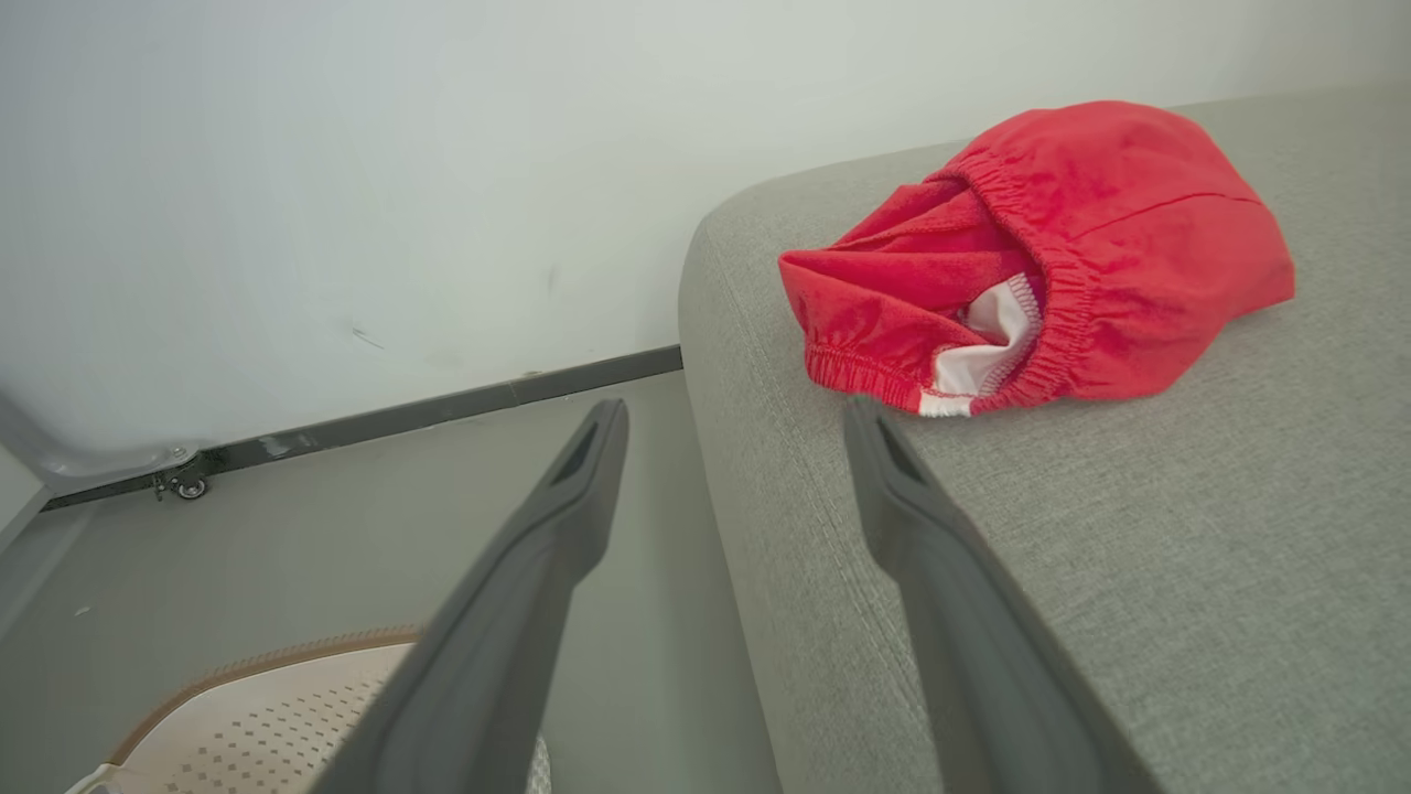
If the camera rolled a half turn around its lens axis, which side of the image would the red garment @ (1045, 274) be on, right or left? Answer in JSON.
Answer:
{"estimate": "left"}
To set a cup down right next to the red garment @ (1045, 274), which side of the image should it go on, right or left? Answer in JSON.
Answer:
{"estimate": "right"}
